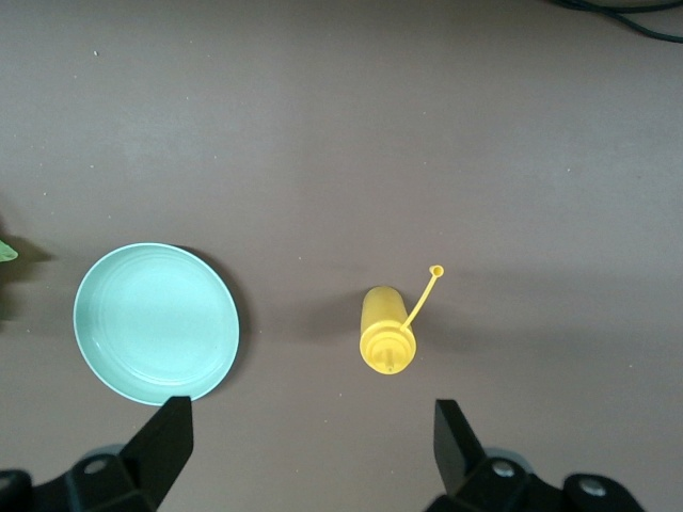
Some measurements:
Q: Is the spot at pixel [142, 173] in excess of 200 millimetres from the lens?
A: Yes.
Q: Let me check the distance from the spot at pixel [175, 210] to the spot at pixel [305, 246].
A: 159 millimetres.
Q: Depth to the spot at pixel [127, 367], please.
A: 509 millimetres.
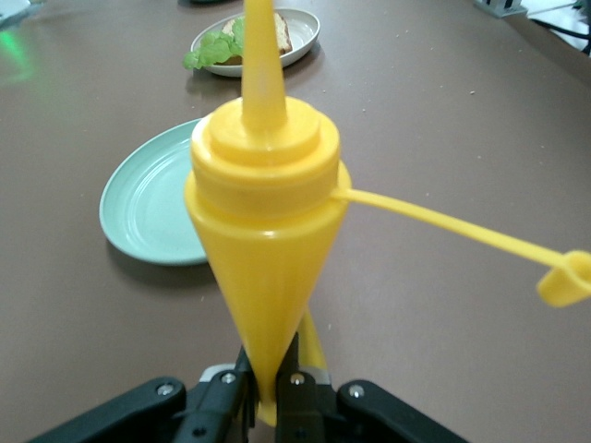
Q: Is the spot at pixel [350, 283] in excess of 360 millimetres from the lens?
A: No.
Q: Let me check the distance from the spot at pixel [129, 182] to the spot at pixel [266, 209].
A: 327 millimetres.
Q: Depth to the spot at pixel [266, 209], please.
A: 88 millimetres.
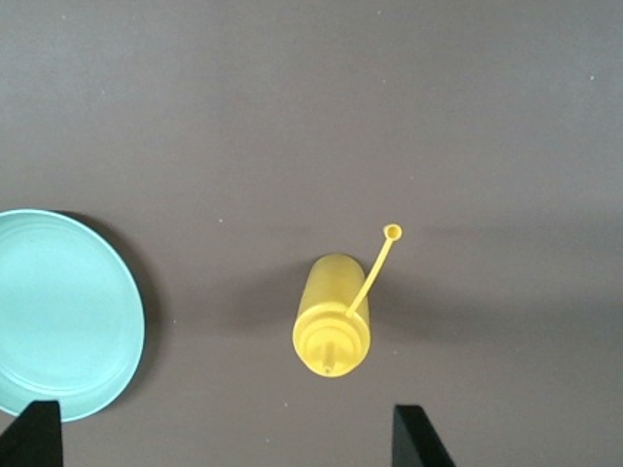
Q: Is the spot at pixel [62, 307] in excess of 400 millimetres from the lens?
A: Yes.
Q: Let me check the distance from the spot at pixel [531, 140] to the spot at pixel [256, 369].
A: 303 millimetres.
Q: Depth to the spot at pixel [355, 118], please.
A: 463 millimetres.
